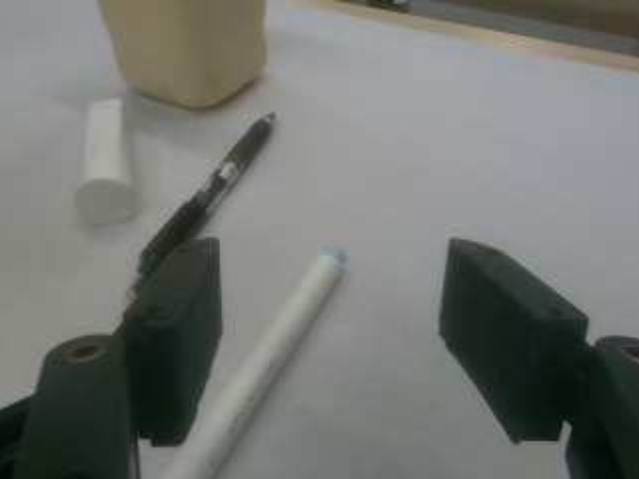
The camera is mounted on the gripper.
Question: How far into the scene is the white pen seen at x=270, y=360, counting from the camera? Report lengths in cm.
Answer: 15.0 cm.

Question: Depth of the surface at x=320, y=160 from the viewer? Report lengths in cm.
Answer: 24.6 cm.

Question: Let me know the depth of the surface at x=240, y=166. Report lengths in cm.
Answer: 22.8 cm.

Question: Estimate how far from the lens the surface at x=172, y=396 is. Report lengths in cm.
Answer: 7.0 cm.

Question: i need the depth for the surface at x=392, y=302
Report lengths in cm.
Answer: 17.9 cm.

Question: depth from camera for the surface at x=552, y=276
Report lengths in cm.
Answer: 19.3 cm.

